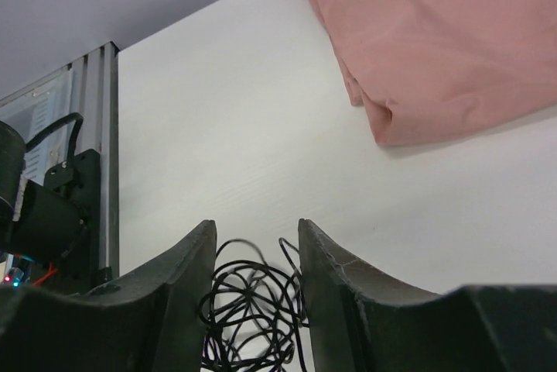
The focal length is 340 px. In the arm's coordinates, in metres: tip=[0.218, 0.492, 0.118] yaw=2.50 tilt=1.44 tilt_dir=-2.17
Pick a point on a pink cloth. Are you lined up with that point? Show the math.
Pink cloth: pixel (455, 65)
Where the gripper would land if lowered straight down: (302, 284)
Error right in the picture ~ 0.132 m
Error up in the picture ~ 0.142 m
Picture right, in the arm's axes = (cos(yaw), sin(yaw)) = (cos(2.50), sin(2.50)) = (-0.801, 0.598)
Picture up, in the arm's axes = (-sin(yaw), cos(yaw)) = (-0.598, -0.801)
Move = error right * picture right + error up * picture up = 0.132 * (-0.801, 0.598) + 0.142 * (-0.598, -0.801) = (-0.191, -0.035) m
Goal = tip + move = (0.218, 0.492) + (-0.191, -0.035) = (0.027, 0.457) m
Distance to move = sqrt((-0.191)**2 + (-0.035)**2) = 0.194 m
Lined up (within 0.02 m)? 0.194 >= 0.02, so no
